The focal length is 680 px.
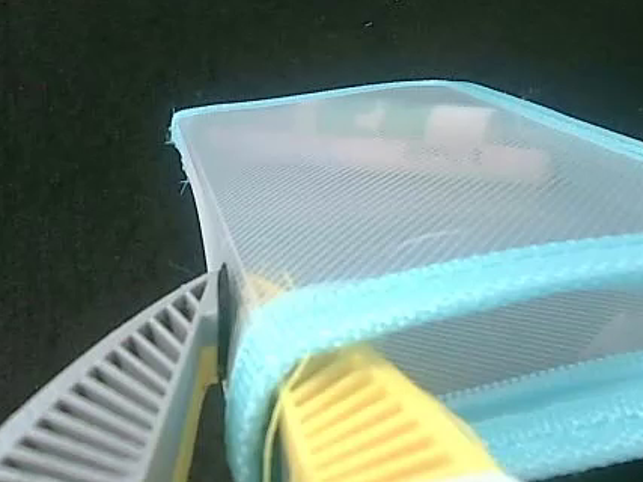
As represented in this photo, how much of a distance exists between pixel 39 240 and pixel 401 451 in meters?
0.252

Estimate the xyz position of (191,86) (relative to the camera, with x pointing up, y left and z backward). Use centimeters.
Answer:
(7.6, 6.4, -33.2)

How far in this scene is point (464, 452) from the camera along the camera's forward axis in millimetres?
90

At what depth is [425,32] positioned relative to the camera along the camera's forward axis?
34.1 cm

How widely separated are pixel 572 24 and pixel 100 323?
0.266 metres

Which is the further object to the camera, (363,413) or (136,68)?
(136,68)

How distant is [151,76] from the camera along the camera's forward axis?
335mm

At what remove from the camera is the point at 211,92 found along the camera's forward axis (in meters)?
0.330

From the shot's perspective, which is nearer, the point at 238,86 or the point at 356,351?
the point at 356,351

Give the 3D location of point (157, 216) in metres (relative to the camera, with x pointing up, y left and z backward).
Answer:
(0.011, 0.074, -0.306)

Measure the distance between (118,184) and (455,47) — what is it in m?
0.177

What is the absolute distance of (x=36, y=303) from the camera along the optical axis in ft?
0.958

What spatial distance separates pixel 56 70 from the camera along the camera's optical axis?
13.27 inches

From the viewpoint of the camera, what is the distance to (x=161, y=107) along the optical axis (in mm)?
328

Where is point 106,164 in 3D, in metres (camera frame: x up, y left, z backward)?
(0.036, 0.101, -0.316)

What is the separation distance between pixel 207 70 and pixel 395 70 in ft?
0.307

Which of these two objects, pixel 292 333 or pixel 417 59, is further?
pixel 417 59

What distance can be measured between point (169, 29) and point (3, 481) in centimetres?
29.9

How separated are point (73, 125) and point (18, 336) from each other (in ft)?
0.338

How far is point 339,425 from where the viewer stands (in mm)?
98

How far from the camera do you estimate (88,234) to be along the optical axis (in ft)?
0.996
